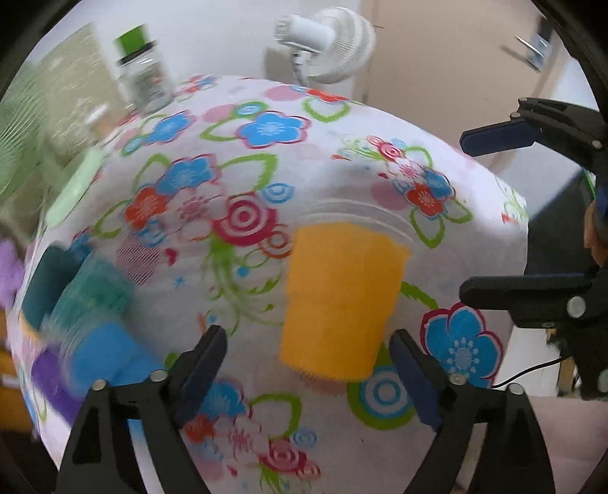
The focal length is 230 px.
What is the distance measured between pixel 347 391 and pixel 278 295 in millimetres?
82

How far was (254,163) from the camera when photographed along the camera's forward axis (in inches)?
8.36

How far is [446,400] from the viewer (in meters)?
0.06

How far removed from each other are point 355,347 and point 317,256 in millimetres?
46

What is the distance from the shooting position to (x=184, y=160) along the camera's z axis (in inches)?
8.80

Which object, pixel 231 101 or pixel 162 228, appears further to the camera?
pixel 231 101

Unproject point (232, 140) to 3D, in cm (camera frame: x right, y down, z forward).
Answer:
(-8.4, -14.2, 23.1)

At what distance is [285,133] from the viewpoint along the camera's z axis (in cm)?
23.1

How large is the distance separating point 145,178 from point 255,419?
0.28 meters

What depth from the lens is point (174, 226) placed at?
7.42 inches

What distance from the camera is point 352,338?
0.330ft

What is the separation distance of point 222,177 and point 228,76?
0.31m

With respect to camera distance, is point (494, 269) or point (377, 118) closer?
point (494, 269)

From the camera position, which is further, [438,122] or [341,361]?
[438,122]

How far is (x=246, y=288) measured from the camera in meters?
0.17

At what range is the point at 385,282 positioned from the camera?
0.10m

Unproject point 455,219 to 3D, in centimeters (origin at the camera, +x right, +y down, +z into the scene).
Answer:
(13.9, -4.2, 18.4)

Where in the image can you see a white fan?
(327, 41)
